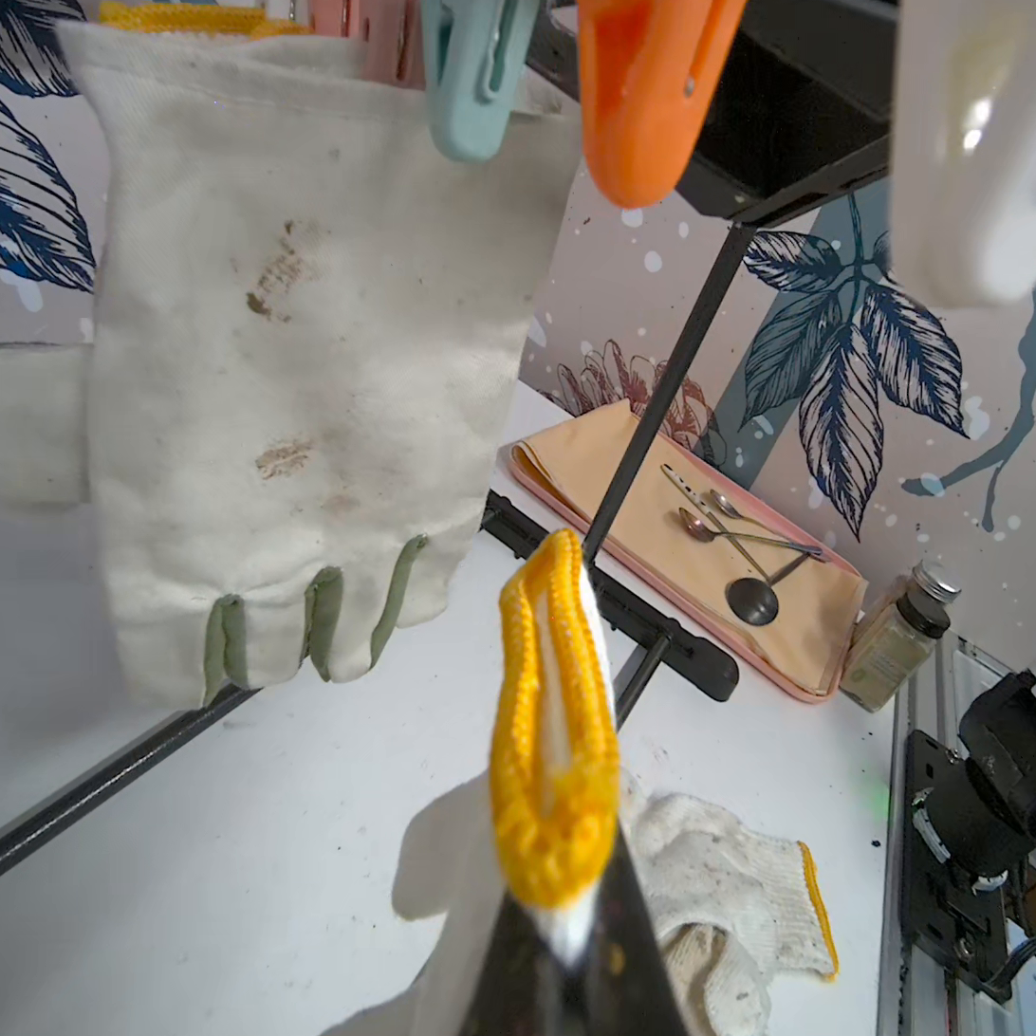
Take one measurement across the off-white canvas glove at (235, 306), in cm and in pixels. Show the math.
True size ≈ 16.4 cm
Endpoints: (118, 645), (329, 39)
Size in the image = √((329 - 118)² + (645 - 39)²) = 642 px
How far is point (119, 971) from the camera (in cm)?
27.2
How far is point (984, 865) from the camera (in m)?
0.457
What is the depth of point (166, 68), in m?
0.130
